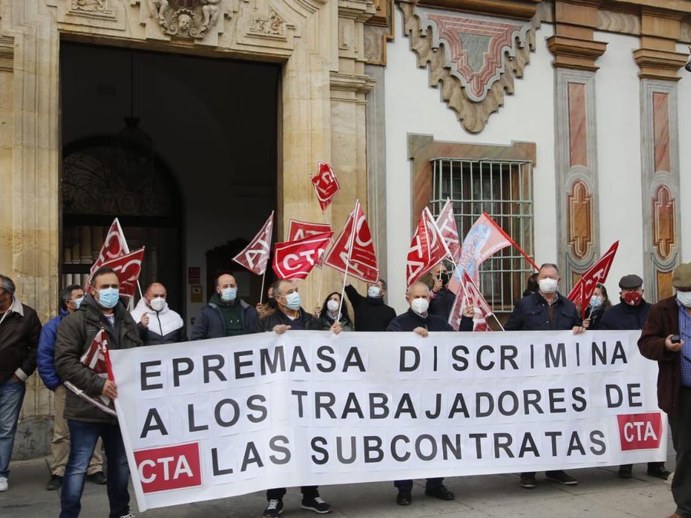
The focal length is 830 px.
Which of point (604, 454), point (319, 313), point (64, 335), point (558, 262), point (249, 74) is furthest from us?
point (249, 74)

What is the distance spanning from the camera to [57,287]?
8.05 m

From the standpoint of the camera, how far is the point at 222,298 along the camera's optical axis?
22.9 feet

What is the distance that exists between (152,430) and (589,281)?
14.9ft

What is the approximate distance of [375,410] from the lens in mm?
6162

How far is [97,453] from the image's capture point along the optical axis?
743 centimetres

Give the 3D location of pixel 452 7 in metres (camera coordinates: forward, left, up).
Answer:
(9.94, -1.29, 3.03)

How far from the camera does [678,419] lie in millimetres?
5450

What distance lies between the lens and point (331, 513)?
5.99 meters

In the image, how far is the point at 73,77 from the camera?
12.6 meters

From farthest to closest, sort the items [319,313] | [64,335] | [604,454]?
[319,313], [604,454], [64,335]

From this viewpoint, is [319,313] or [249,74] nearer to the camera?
[319,313]

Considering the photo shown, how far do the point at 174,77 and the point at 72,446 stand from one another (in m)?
8.88

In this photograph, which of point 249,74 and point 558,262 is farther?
point 249,74

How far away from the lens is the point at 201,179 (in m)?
13.6

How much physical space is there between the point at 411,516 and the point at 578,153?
6179 mm

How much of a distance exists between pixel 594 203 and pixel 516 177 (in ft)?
3.69

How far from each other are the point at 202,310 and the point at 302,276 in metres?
0.91

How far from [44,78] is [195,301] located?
233 inches

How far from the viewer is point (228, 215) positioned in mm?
13739

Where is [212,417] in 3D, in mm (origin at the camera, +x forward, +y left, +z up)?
(5757, 930, -1109)

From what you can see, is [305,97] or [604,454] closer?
[604,454]

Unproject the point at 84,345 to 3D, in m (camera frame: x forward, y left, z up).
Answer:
(5.38, 1.70, -0.57)
